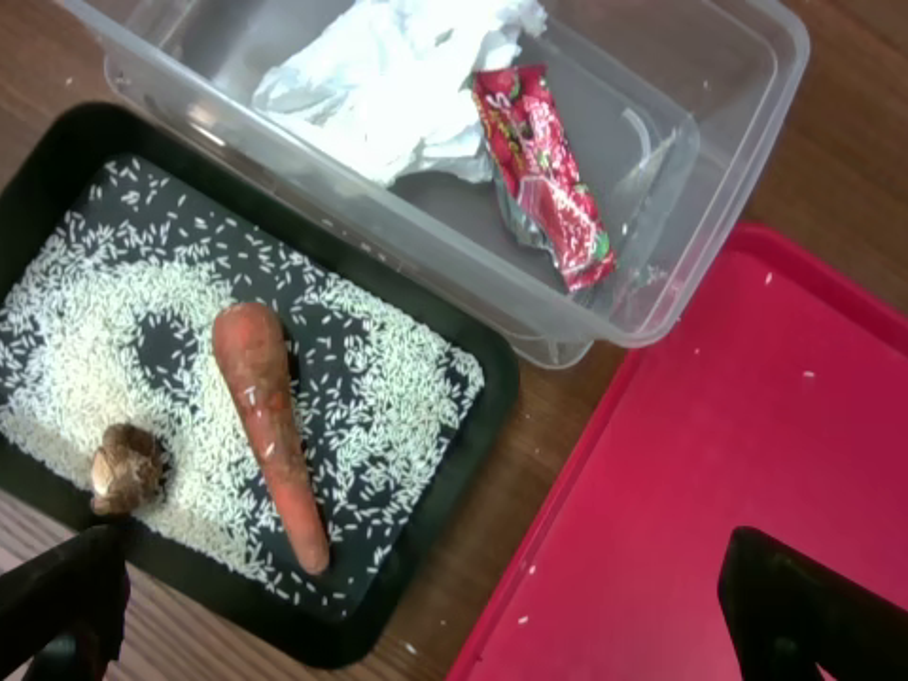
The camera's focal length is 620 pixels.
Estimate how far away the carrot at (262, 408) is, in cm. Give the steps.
Actual span ≈ 13.0 cm
Edges: (240, 306), (293, 551)
Apparent span = √((293 − 240)² + (551 − 306)²) = 251 px
Distance = focal length × actual span ÷ apparent span = 620 × 13.0 ÷ 251 = 32.1 cm
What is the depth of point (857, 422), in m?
0.379
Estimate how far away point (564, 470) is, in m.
0.349
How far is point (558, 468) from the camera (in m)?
0.357
